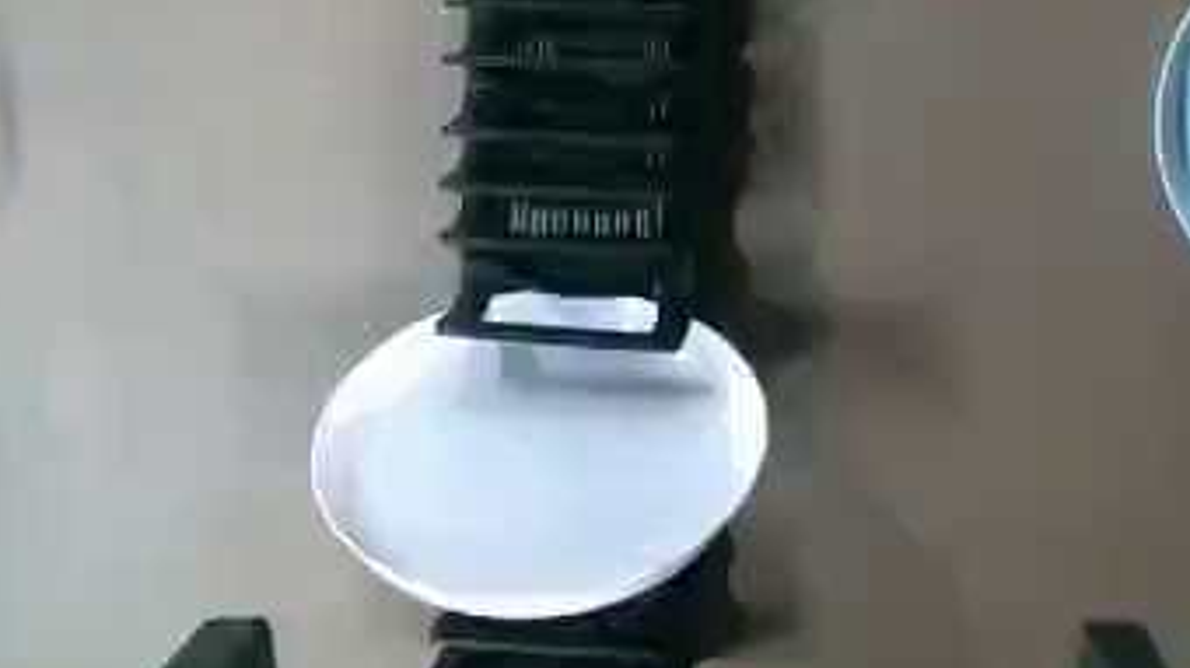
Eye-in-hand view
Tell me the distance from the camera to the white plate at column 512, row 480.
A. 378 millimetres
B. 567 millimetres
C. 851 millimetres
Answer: B.
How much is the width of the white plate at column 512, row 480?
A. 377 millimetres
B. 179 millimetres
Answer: B.
